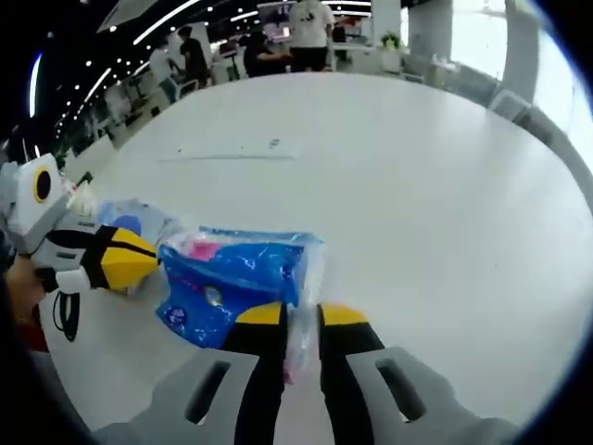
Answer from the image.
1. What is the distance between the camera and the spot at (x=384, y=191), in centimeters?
19.1cm
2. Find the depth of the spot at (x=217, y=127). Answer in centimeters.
34.7cm
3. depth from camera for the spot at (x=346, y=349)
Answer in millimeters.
65mm
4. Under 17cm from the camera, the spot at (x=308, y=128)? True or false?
false
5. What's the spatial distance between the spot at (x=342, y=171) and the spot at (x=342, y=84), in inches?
16.2in
